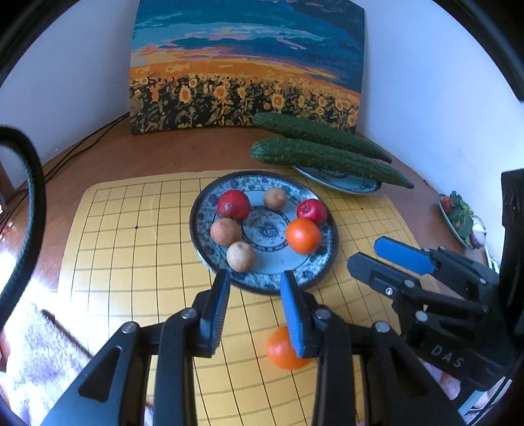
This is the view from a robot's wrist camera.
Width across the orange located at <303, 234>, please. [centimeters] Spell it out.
Three centimetres.

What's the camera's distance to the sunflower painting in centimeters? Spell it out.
Twenty-six centimetres.

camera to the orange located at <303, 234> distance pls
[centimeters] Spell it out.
Seventeen centimetres.

